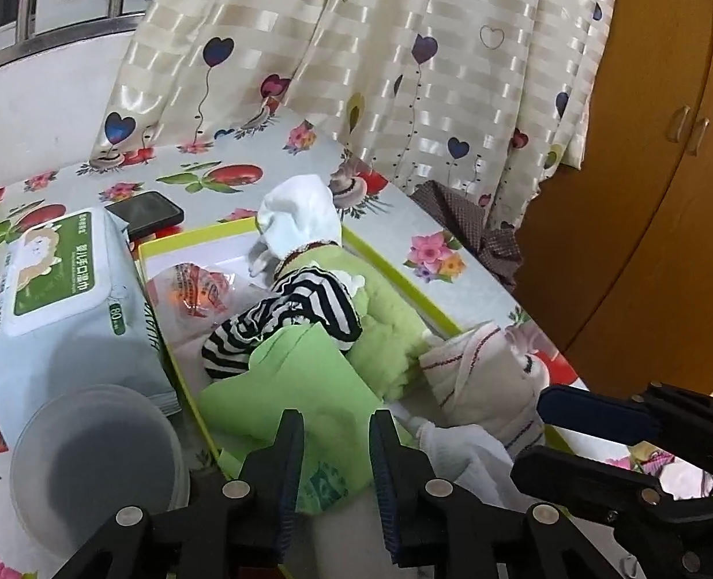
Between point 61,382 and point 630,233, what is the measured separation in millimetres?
993

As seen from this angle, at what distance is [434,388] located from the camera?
170mm

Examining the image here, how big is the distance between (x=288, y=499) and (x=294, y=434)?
0.084 ft

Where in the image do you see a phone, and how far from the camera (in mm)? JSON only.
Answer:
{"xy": [145, 213], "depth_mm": 290}

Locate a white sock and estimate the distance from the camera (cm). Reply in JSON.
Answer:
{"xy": [301, 218], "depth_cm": 24.7}

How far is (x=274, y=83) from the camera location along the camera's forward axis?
1.525 ft

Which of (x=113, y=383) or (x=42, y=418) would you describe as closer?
(x=42, y=418)

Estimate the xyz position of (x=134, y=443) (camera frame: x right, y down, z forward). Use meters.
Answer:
(-0.076, 0.051, 0.095)

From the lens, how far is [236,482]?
73 millimetres

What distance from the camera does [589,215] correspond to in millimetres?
747

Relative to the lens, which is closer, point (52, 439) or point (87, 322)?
point (52, 439)

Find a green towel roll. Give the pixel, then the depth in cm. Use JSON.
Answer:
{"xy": [387, 314], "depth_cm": 20.2}

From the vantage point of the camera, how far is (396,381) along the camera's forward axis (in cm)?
17.9

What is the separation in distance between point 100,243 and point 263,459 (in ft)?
0.507

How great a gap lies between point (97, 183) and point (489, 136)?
0.715m

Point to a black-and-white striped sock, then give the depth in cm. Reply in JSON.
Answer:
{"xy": [289, 314], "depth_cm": 18.2}

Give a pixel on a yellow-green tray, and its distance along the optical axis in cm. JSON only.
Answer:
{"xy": [396, 276], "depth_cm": 24.3}

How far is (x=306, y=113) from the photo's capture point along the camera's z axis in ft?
1.758

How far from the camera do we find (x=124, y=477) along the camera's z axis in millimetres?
90

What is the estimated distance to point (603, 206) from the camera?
2.338 feet

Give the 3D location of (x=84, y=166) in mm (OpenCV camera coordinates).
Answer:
(-380, -192, 376)

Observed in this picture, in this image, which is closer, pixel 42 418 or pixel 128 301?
pixel 42 418

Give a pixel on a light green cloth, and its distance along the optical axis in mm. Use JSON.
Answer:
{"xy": [301, 388], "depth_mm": 145}
